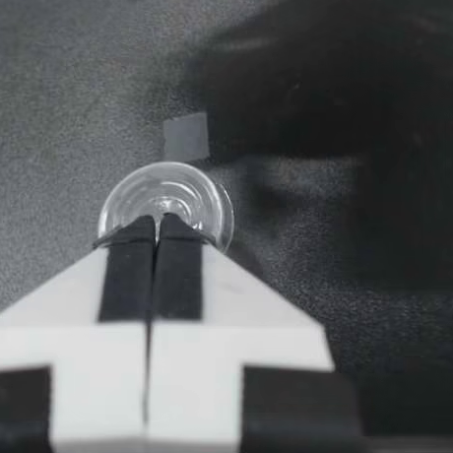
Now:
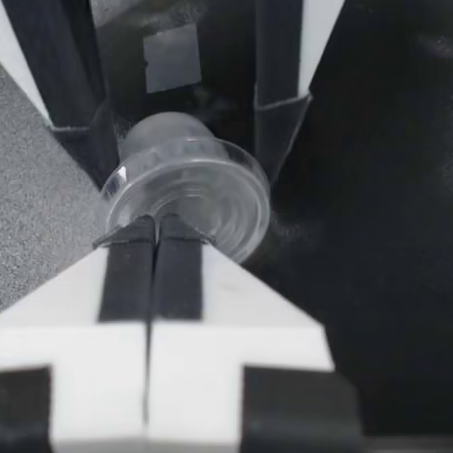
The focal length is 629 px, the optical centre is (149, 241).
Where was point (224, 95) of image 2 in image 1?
[227, 168]
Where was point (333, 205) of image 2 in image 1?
[312, 258]
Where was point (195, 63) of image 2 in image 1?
[204, 142]
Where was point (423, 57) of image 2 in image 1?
[386, 143]
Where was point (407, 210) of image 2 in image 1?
[371, 263]
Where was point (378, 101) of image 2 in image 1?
[350, 177]
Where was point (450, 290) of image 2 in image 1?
[405, 327]
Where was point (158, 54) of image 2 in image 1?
[174, 134]
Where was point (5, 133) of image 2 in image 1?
[45, 194]
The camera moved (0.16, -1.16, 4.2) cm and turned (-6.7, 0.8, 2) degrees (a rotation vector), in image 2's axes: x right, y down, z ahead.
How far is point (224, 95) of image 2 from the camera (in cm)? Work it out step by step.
Same point in image 1: (227, 168)
Lens distortion: small
With the camera's turn undone = (227, 168) rotated by (6.7, -0.8, -2) degrees = (216, 90)
Shift in x = 216 − 224 = -8 px, too small to triangulate
Estimated depth ≈ 19.9 cm
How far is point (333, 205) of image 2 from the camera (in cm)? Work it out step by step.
Same point in image 1: (312, 258)
Lens distortion: small
With the camera's turn undone = (312, 258) rotated by (6.7, -0.8, -2) degrees = (303, 179)
Shift in x = 303 − 333 = -30 px
Pixels from centre = 303 − 149 = 154 px
Depth = (focal length × move right − pixels from centre × move ahead) / shift = (629 × 0.16 − 154 × 4.2) / (-30) = (100.64 − 646.8) / (-30) = -546.16 / (-30) = 18.2 cm
